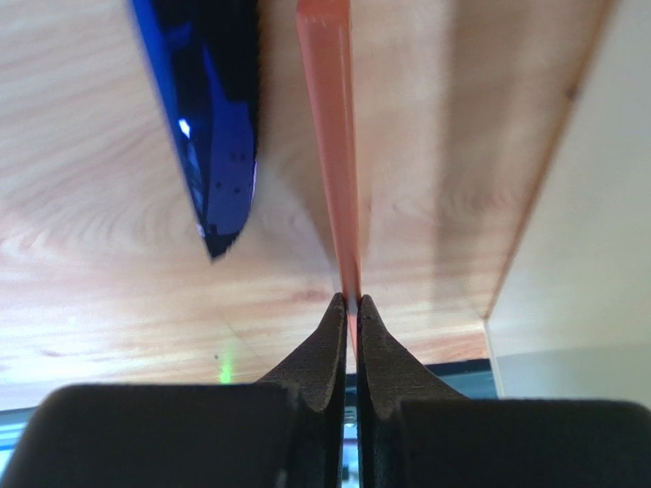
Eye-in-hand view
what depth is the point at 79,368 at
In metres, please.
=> Approximately 0.234m.
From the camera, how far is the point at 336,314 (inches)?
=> It's 4.7in away.
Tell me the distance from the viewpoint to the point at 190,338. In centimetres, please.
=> Depth: 20.3cm.
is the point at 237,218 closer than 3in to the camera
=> No
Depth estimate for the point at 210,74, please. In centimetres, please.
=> Estimated at 7.8cm.
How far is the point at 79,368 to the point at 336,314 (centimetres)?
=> About 17.9cm, straight-line.
